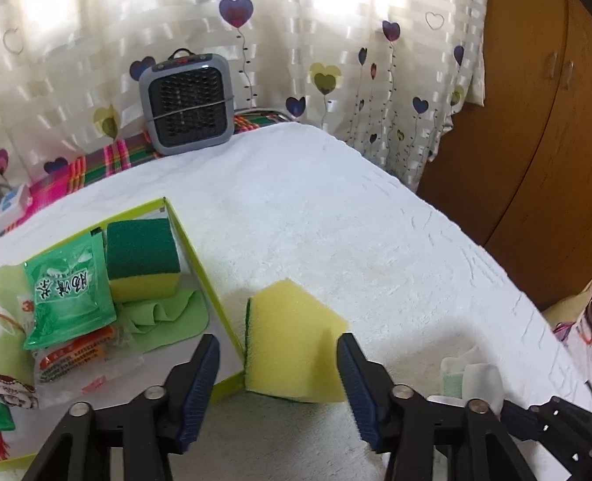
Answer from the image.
Query: Any sponge in view? Write 1 for yes and 0 for no.
Result: 1
Query: How far apart are the spot at (486,255) and the spot at (397,335) in real space, point to point? Roughly is fine. Say it as you would aloud.
Result: One hundred fifty-six millimetres
Query: Point to a white cloth.
Result: (321,235)
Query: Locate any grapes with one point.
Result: Not found
